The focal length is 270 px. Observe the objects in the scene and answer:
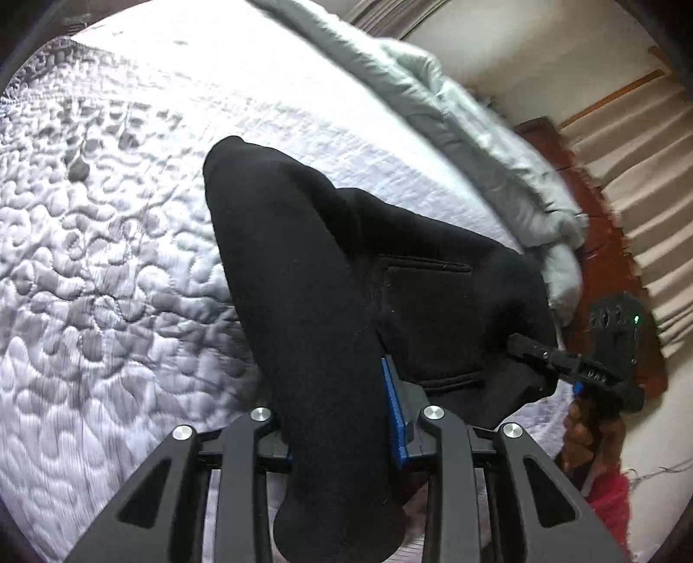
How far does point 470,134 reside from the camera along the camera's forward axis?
0.673 meters

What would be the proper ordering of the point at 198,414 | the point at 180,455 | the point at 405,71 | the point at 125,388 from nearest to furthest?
the point at 180,455 < the point at 125,388 < the point at 198,414 < the point at 405,71

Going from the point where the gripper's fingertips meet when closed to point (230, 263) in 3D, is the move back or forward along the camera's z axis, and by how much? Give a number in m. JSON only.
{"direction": "back", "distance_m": 0.023}

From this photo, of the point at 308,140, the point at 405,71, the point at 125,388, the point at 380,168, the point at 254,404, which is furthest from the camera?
the point at 405,71

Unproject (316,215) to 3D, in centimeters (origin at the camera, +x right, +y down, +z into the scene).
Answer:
(-1.5, -4.0, 13.0)

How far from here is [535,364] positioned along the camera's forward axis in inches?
7.78

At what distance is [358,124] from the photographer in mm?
483

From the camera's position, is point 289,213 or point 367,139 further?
point 367,139

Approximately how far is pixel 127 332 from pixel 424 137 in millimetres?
894

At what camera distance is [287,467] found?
7.7 cm

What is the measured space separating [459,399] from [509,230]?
0.847 meters

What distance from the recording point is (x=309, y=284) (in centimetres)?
10.6

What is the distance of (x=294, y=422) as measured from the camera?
0.084m

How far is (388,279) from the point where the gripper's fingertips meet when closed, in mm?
70

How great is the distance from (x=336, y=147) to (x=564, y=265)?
96.7cm

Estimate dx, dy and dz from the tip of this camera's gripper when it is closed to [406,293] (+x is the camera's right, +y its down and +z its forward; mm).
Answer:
(42, -35, 49)

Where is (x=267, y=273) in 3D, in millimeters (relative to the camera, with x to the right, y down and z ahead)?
(-31, -8, 103)

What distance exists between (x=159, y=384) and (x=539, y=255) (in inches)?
43.70

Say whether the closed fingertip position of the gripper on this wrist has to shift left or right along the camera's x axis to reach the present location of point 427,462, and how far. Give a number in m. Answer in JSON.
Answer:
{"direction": "right", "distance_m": 0.026}

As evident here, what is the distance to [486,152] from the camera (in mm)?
680

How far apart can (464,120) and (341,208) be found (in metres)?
0.854

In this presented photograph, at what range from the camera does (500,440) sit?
0.209ft

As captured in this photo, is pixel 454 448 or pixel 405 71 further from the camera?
pixel 405 71

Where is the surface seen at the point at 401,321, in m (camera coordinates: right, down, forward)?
(0.036, 0.018, 0.169)

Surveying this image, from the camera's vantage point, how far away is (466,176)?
758 millimetres

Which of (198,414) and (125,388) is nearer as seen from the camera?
(125,388)

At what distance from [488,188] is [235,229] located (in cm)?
88.9
